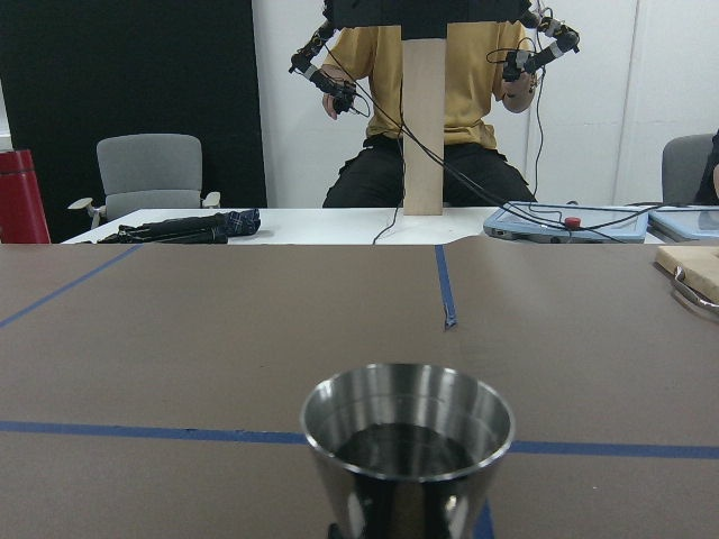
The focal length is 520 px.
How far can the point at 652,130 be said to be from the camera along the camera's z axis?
2.385m

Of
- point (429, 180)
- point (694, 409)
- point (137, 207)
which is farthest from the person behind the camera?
point (137, 207)

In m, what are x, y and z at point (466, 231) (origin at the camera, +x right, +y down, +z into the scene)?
(0.228, -0.087, 1.120)

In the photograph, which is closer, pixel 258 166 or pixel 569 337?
pixel 569 337

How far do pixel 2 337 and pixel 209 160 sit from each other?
205.4 centimetres

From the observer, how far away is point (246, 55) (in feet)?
7.378

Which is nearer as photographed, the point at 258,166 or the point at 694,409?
the point at 694,409

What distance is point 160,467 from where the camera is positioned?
0.942 feet

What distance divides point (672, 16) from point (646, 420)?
2.532 m

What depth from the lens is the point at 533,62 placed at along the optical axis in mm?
1223

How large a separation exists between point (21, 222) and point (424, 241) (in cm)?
69.0

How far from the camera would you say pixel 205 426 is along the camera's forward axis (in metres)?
0.322

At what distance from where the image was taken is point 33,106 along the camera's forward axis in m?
2.335

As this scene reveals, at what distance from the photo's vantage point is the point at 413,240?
41.99 inches

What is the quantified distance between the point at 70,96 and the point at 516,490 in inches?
103.00

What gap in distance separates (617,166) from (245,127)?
1733mm

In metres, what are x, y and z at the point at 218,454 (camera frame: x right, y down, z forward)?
(-0.080, 0.103, 0.296)

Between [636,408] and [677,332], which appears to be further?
[677,332]

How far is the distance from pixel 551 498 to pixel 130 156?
2.392m

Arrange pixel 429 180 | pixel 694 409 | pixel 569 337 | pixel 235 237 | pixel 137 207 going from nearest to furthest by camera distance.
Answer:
pixel 694 409
pixel 569 337
pixel 235 237
pixel 429 180
pixel 137 207

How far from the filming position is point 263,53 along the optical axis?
2360 mm

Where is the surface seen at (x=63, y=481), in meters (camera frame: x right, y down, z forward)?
(-0.159, 0.112, 0.279)

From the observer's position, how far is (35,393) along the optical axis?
36.2 centimetres
